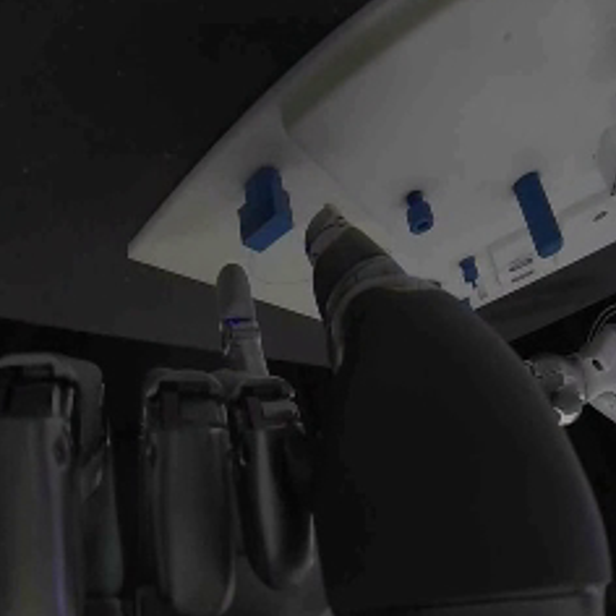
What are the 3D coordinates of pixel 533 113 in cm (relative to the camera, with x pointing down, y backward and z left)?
(-7.3, -13.2, -10.2)

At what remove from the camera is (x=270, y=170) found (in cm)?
15.4

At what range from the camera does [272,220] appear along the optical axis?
0.480 feet

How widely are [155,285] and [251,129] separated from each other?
130mm

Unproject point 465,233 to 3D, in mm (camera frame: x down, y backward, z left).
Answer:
(-40, -212, -102)

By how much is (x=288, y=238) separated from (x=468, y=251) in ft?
0.53

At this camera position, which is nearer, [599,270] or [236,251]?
[236,251]

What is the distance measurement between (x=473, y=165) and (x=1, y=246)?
0.836ft

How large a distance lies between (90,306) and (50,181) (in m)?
0.11

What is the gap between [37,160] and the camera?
12.2 cm

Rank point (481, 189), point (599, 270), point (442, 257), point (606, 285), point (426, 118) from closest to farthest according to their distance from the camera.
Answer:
point (426, 118), point (481, 189), point (442, 257), point (599, 270), point (606, 285)

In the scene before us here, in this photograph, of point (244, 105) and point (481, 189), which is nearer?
point (244, 105)

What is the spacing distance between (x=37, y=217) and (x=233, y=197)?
0.342 feet

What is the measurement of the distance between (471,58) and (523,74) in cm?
2.9

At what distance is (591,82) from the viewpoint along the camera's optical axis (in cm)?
12.0

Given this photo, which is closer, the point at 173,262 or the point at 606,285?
the point at 173,262

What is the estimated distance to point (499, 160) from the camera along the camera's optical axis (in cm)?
15.6

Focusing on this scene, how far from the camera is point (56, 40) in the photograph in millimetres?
88

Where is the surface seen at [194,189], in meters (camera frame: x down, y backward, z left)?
(-0.045, -0.159, 0.054)

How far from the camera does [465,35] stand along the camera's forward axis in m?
0.10

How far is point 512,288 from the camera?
0.39 metres

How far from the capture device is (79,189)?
0.14 metres

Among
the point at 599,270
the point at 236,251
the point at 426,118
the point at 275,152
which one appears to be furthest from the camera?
the point at 599,270
